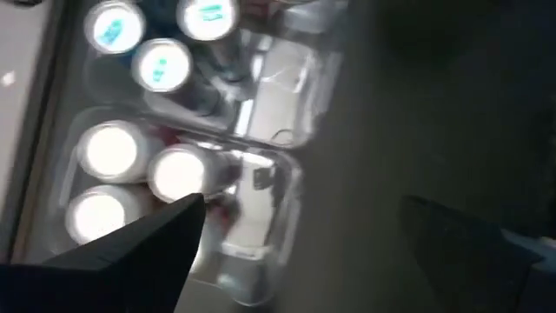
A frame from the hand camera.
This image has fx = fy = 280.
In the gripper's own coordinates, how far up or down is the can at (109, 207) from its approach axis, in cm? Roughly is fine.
The up/down offset of the can at (109, 207) from the tool axis, in the end effector's frame, is 8 centimeters down.
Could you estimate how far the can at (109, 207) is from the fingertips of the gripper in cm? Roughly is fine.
The gap from the gripper tips to the can at (109, 207) is around 24 centimeters.
